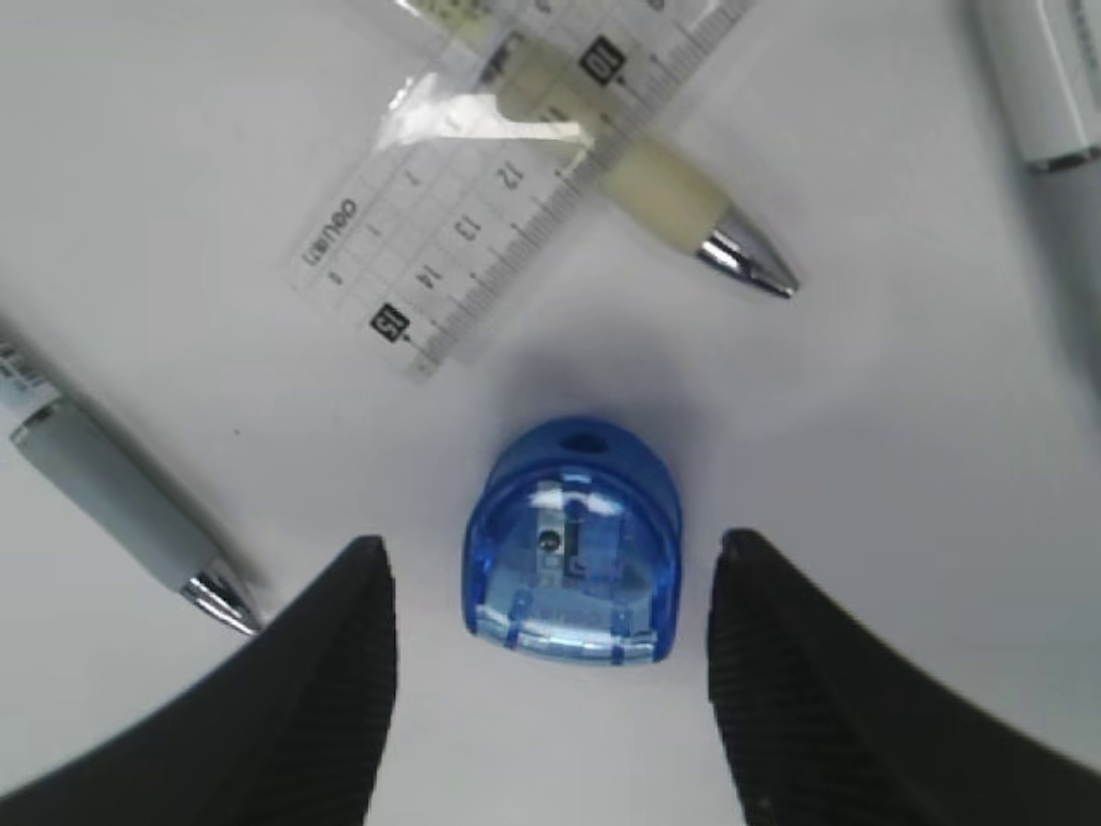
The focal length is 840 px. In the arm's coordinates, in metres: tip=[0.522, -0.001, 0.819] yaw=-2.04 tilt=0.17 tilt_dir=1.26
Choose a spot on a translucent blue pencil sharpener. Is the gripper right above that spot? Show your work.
Translucent blue pencil sharpener: at (572, 554)
Where the gripper would land: (558, 504)
Offset right in the image: about 0.003 m
Offset up in the image: about -0.010 m
Image right, in the arm's axes = (cos(yaw), sin(yaw)) = (cos(-2.04), sin(-2.04)) = (-0.452, -0.892)
Image up, in the arm's axes = (-sin(yaw), cos(yaw)) = (0.892, -0.452)
Move = offset right * image right + offset up * image up = 0.003 * (-0.452, -0.892) + (-0.010) * (0.892, -0.452) = (-0.010, 0.002) m
Target = tip + move = (0.522, -0.001) + (-0.010, 0.002) = (0.512, 0.001) m
Distance to move = sqrt((-0.010)^2 + 0.002^2) = 0.010 m
Lined up (within 0.02 m)? 0.010 < 0.02, so yes
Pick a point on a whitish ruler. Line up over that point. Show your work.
Whitish ruler: at (453, 205)
Where the gripper would land: (558, 504)
Offset right in the image: about -0.017 m
Offset up in the image: about 0.045 m
Image right, in the arm's axes = (cos(yaw), sin(yaw)) = (cos(-2.04), sin(-2.04)) = (-0.452, -0.892)
Image up, in the arm's axes = (-sin(yaw), cos(yaw)) = (0.892, -0.452)
Move = offset right * image right + offset up * image up = -0.017 * (-0.452, -0.892) + 0.045 * (0.892, -0.452) = (0.048, -0.005) m
Target = tip + move = (0.522, -0.001) + (0.048, -0.005) = (0.570, -0.006) m
Distance to move = sqrt(0.048^2 + (-0.005)^2) = 0.048 m
Already lined up (within 0.02 m)? 0.048 >= 0.02, so no
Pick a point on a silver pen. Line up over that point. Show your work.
Silver pen: at (55, 434)
Where the gripper would land: (558, 504)
Offset right in the image: about -0.091 m
Offset up in the image: about 0.000 m
Image right, in the arm's axes = (cos(yaw), sin(yaw)) = (cos(-2.04), sin(-2.04)) = (-0.452, -0.892)
Image up, in the arm's axes = (-sin(yaw), cos(yaw)) = (0.892, -0.452)
Move = offset right * image right + offset up * image up = -0.091 * (-0.452, -0.892) + 0.000 * (0.892, -0.452) = (0.041, 0.081) m
Target = tip + move = (0.522, -0.001) + (0.041, 0.081) = (0.563, 0.080) m
Distance to move = sqrt(0.041^2 + 0.081^2) = 0.091 m
Already lined up (within 0.02 m)? 0.091 >= 0.02, so no
